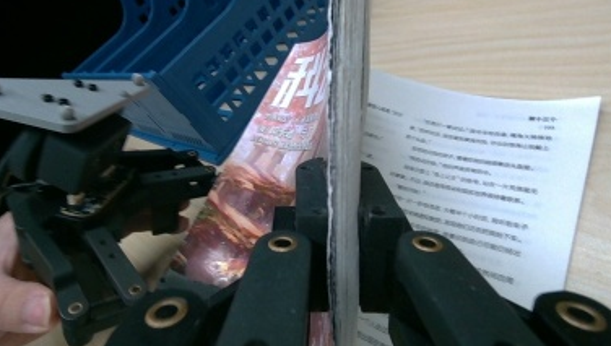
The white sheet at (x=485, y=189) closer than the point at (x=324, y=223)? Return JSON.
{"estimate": false}
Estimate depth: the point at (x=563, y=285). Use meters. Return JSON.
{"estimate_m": 0.140}
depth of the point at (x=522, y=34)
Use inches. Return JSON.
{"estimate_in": 9.4}
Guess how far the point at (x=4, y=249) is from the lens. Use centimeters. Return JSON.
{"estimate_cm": 16.6}
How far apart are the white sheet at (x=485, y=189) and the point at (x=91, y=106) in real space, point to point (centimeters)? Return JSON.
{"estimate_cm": 20.6}
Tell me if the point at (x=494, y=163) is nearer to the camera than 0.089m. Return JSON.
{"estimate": false}
